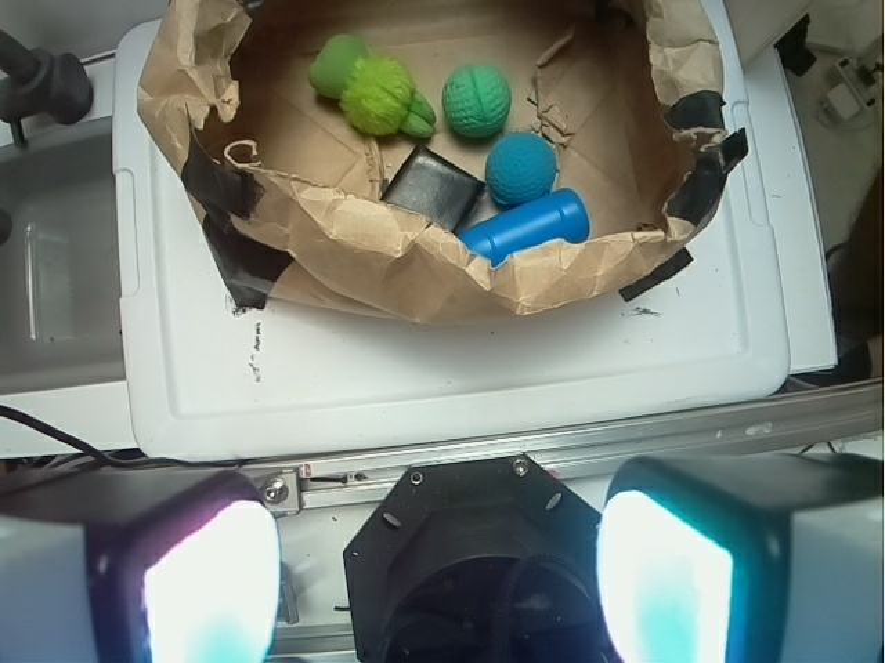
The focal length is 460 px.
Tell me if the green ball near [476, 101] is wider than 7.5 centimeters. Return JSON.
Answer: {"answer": false}
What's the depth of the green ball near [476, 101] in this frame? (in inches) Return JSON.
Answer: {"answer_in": 10.0}
